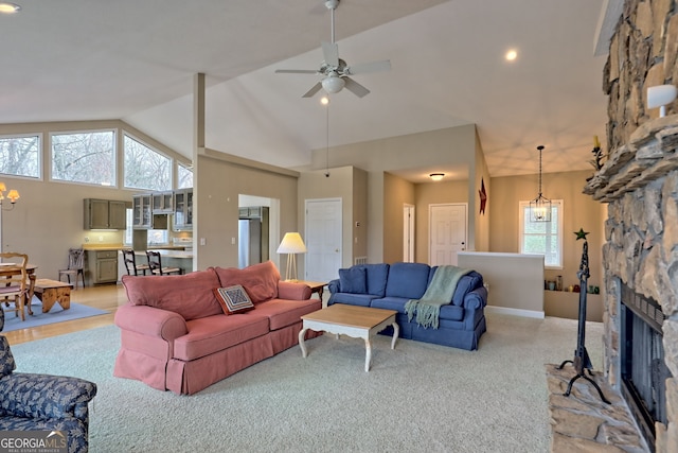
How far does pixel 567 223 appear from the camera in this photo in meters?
7.70

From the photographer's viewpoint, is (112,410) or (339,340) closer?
(112,410)

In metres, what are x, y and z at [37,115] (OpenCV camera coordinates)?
(-5.65, -2.09, 6.38)

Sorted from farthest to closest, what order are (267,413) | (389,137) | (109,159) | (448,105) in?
(109,159), (389,137), (448,105), (267,413)

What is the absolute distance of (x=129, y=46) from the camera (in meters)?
3.97

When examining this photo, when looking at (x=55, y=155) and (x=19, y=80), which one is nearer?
(x=19, y=80)

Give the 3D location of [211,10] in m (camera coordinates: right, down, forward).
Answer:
(-1.28, -2.17, 3.41)

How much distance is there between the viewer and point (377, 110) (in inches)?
245

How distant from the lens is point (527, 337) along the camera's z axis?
162 inches

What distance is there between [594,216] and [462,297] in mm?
5551

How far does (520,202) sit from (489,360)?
233 inches

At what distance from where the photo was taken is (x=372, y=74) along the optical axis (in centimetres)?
525

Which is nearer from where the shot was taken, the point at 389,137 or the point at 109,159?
the point at 389,137

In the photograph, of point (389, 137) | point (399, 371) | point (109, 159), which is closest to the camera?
point (399, 371)

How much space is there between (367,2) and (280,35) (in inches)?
46.9

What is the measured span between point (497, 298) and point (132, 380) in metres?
4.98

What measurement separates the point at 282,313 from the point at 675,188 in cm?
317

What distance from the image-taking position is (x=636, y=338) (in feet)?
7.04

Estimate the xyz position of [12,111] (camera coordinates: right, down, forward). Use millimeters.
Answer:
(-5652, -1979, 5883)

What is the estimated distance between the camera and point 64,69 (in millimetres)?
4363

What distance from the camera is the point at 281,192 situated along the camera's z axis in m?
7.23

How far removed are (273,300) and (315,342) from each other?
0.70 meters

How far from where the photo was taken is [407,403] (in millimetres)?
2545
